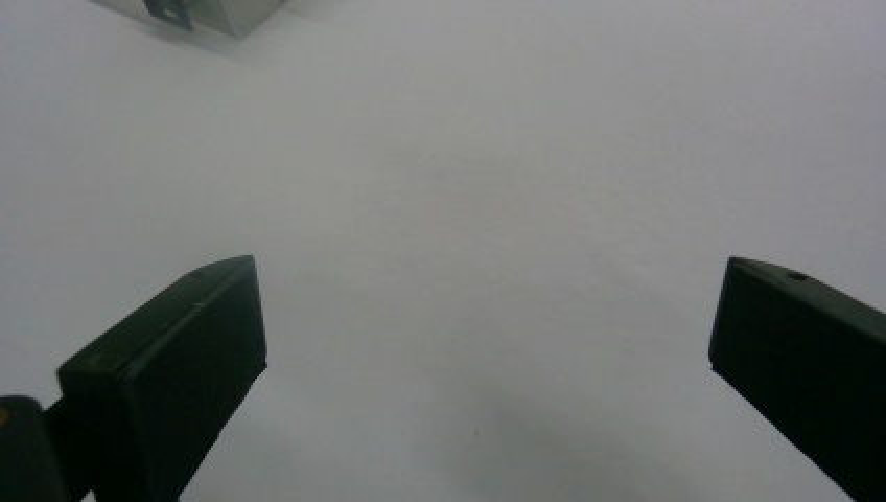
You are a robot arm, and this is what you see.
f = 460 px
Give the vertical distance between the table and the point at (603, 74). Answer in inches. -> It's 0.0 in up.
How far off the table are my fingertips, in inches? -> I'd estimate 2.1 in.
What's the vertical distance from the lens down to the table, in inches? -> The camera is at 6.0 in.
